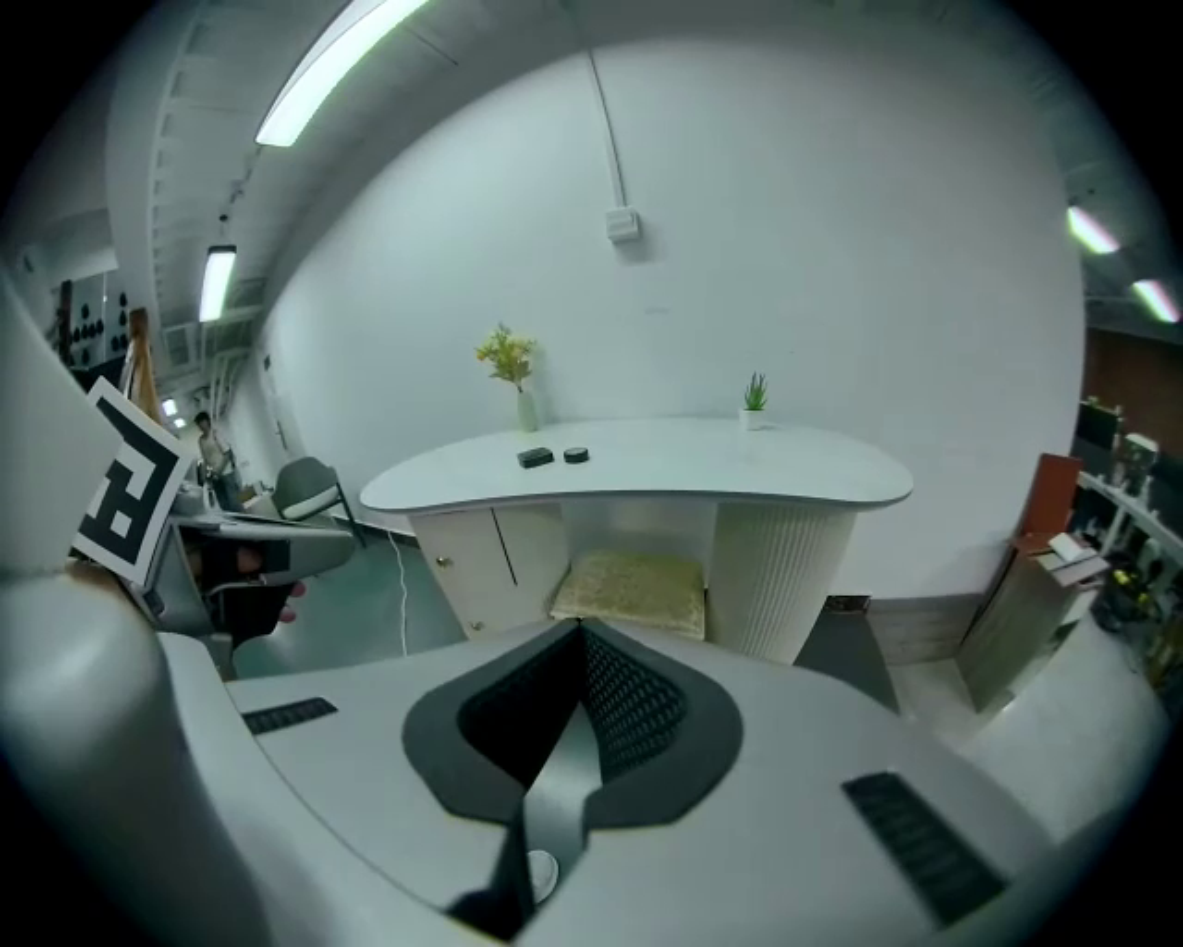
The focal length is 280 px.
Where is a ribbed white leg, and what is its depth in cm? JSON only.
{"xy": [780, 568], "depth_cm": 44.1}
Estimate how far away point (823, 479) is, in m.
0.364
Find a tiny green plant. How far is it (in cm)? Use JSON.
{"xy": [755, 394], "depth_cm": 60.5}
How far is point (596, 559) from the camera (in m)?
0.771
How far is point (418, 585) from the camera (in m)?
1.395
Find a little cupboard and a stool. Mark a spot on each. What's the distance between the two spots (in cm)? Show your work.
Little cupboard: at (487, 557), depth ≈ 59.4 cm
Stool: at (634, 589), depth ≈ 64.3 cm
Gap across the image ≈ 35.1 cm
Depth gap = 64.3 - 59.4 = 4.9 cm
Distance = √(gap across the image² + depth gap²) = √(35.1² + 4.9²) = 35.4 cm
